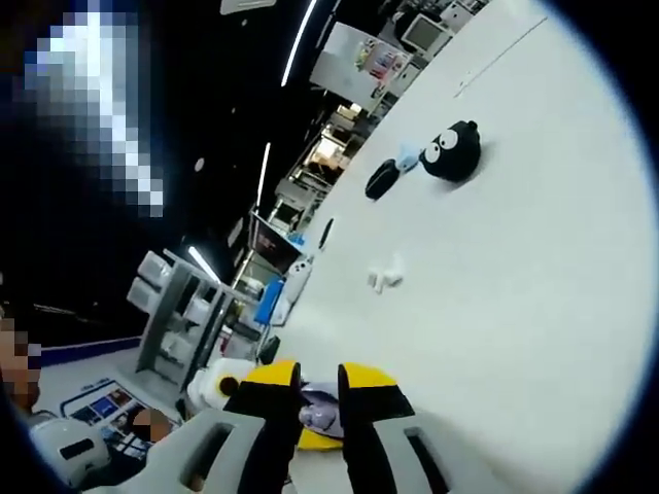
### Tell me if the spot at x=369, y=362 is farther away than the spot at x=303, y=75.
No

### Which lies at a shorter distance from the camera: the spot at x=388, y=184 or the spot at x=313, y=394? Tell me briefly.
The spot at x=313, y=394 is closer to the camera.

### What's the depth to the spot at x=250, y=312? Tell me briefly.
209.4 centimeters, roughly.

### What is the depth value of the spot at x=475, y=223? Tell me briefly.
About 13.3 centimeters from the camera.

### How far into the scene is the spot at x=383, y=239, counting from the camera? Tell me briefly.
28.2 centimeters or so.

